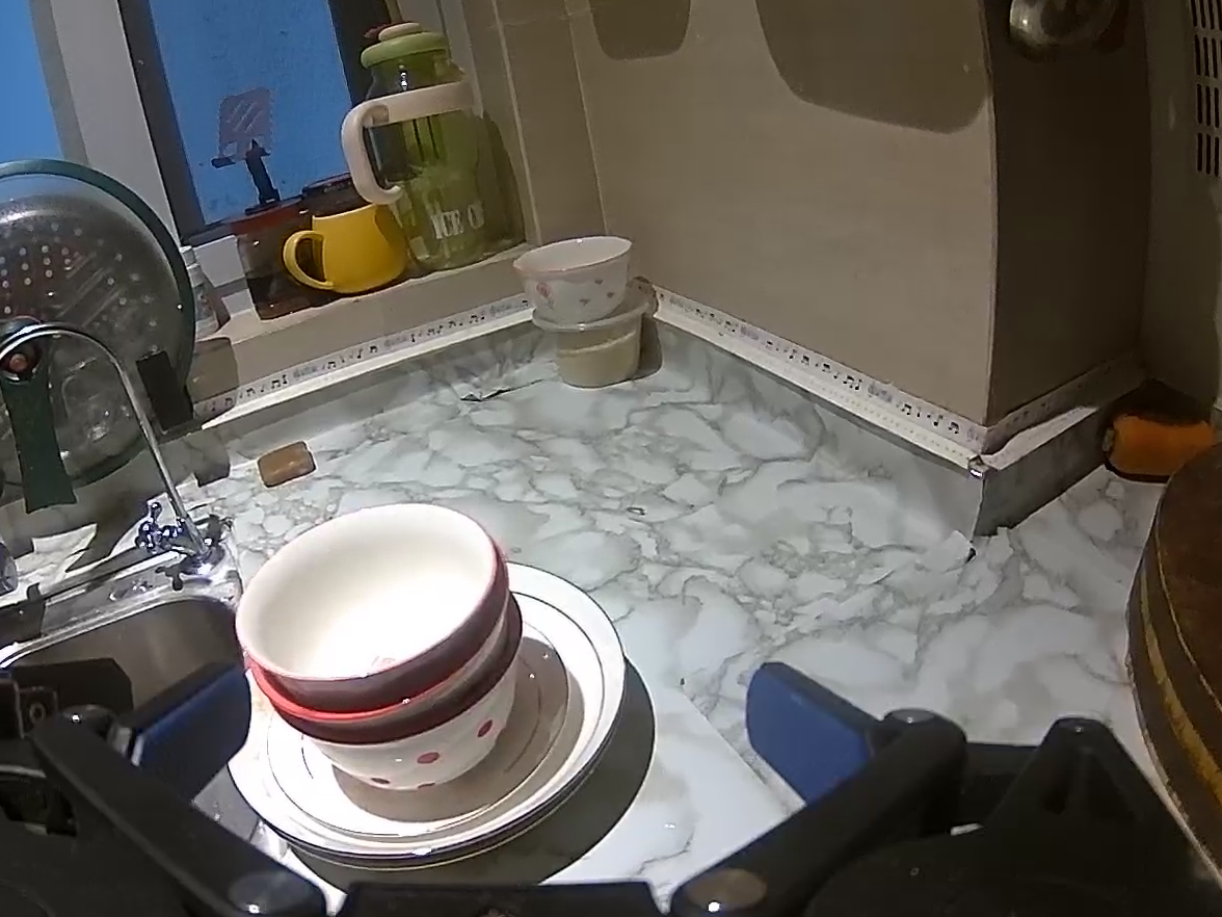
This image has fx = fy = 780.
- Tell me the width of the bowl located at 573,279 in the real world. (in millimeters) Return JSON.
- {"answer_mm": 98}
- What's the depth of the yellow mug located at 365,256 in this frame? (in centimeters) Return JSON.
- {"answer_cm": 72.6}
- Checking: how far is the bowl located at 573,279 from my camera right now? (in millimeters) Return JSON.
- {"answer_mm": 674}
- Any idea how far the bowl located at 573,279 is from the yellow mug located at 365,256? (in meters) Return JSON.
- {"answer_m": 0.207}
